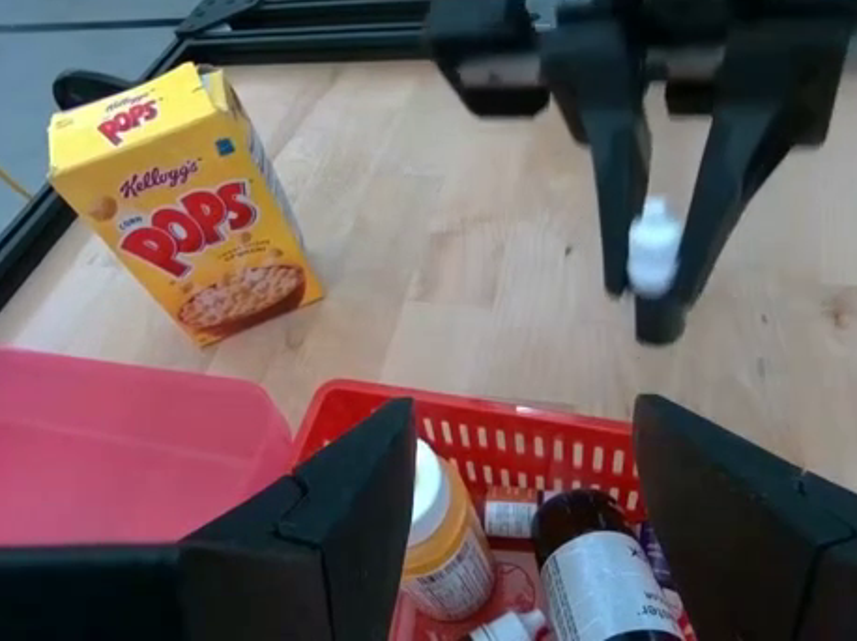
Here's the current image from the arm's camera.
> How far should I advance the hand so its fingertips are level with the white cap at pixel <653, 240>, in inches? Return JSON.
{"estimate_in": 2.8}
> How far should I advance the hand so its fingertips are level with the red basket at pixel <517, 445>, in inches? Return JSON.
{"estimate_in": 3.6}
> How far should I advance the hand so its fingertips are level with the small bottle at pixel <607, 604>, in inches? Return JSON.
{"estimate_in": 1.3}
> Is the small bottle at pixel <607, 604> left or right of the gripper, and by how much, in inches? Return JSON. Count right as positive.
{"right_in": 1.2}
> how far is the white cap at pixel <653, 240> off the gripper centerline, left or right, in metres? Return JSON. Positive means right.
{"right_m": 0.043}
